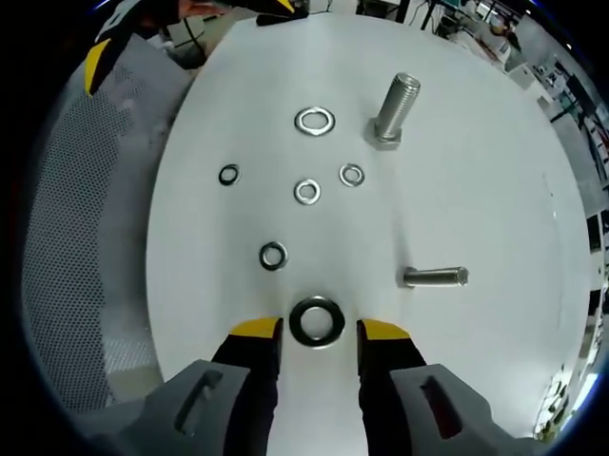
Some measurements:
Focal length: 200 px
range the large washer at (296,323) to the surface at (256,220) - 76 mm
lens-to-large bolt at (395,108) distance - 118 mm
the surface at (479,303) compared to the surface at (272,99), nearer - the surface at (479,303)
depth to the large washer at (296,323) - 124 mm
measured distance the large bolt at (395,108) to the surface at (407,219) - 85 mm
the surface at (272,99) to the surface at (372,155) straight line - 114 mm
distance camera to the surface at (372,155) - 152 mm
